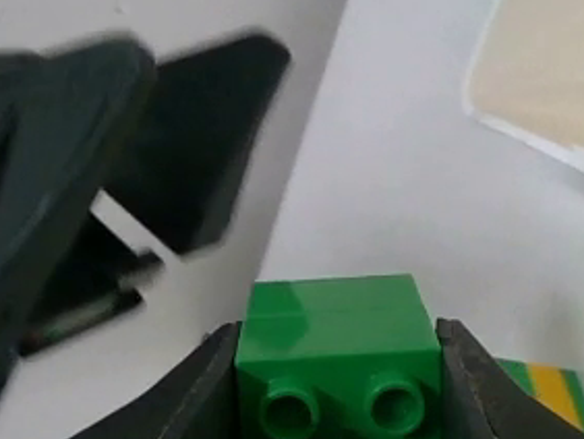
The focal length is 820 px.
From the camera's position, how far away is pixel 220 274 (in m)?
0.820

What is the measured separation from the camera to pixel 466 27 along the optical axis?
0.493 meters

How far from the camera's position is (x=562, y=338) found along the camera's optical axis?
359 millimetres

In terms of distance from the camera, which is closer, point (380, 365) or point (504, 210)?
point (380, 365)

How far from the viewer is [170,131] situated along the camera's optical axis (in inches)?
9.62

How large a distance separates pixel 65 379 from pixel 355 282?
697 mm

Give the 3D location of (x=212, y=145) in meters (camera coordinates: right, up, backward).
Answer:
(-0.023, 0.021, -0.240)

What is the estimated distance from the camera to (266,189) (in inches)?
31.66

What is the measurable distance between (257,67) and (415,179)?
0.987 feet

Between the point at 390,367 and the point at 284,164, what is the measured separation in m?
0.676

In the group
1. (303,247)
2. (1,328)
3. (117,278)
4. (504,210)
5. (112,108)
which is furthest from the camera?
(303,247)

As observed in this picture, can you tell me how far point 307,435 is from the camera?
0.403ft

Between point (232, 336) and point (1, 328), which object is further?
point (1, 328)

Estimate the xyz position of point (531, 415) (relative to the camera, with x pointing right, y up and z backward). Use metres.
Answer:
(0.029, -0.023, -0.095)

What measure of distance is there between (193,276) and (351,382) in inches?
27.33

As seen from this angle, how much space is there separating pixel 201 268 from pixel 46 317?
58.7cm

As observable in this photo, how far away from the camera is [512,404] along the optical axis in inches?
3.87

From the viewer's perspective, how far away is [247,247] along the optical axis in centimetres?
81.8

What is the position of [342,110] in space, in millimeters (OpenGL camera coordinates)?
(40, 85, -640)

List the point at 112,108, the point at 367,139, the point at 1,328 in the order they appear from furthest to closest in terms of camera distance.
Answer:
the point at 367,139, the point at 1,328, the point at 112,108

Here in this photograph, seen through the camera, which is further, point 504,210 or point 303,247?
point 303,247

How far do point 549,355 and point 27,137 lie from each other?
0.856 feet

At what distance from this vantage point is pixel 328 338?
5.19 inches
